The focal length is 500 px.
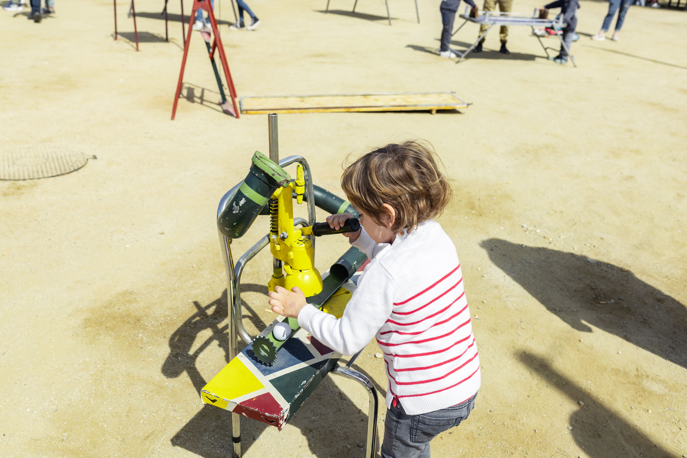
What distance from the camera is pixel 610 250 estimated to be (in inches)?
144

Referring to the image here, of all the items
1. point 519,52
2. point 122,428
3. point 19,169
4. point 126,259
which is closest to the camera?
point 122,428

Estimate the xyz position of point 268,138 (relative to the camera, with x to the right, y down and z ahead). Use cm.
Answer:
(-74, -89, 489)

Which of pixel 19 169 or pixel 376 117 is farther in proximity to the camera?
pixel 376 117

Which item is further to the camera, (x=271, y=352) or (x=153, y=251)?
(x=153, y=251)

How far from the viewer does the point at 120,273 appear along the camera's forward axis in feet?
10.2

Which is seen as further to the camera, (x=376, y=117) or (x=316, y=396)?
(x=376, y=117)

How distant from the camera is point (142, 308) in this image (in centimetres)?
284

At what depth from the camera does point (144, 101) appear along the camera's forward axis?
5953mm

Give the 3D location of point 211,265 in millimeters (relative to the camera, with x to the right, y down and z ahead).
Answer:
(-857, 234, 3225)

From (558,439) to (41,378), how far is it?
2.41 metres

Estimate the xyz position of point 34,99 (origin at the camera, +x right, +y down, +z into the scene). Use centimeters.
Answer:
(-360, -151, 581)

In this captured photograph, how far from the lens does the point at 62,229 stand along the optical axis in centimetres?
352

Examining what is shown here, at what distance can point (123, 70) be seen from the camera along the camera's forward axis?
23.0ft

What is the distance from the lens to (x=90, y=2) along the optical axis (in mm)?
11742

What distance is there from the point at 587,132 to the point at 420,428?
5.39m

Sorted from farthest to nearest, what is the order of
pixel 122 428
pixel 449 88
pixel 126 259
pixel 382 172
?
pixel 449 88, pixel 126 259, pixel 122 428, pixel 382 172

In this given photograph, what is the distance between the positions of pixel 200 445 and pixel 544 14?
870 centimetres

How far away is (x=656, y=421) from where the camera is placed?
7.68 ft

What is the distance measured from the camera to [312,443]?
7.03ft

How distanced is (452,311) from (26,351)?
226cm

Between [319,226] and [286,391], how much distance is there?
1.64ft

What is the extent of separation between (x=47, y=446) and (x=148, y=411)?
40 cm
